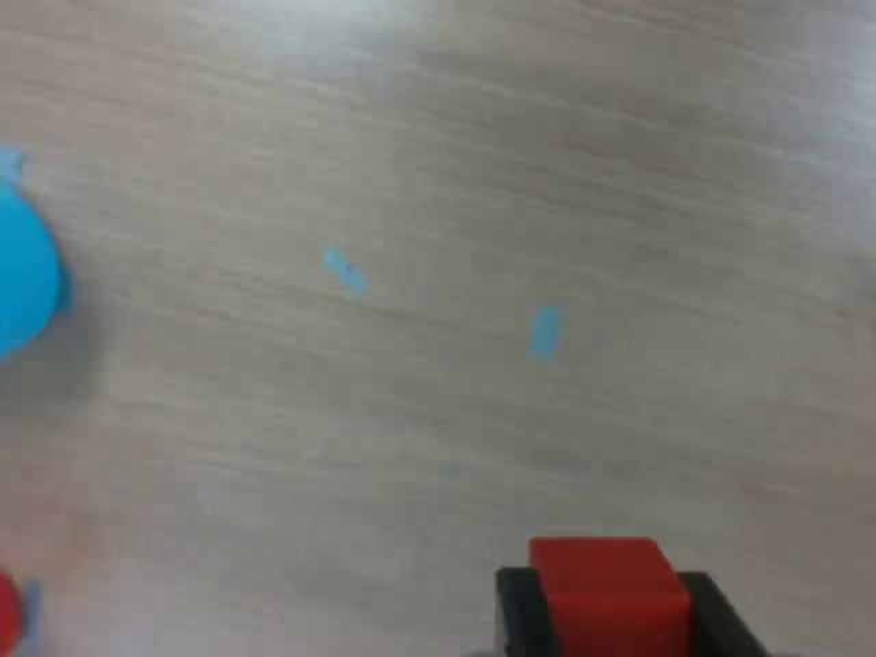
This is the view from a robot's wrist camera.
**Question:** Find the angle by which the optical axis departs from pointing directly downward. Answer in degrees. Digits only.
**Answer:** 17

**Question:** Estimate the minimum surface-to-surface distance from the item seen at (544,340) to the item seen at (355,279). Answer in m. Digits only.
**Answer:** 0.075

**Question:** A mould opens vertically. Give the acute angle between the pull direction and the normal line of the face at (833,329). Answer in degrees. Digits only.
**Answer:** 0

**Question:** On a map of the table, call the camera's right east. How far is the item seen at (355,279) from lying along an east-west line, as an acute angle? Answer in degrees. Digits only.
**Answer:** 42

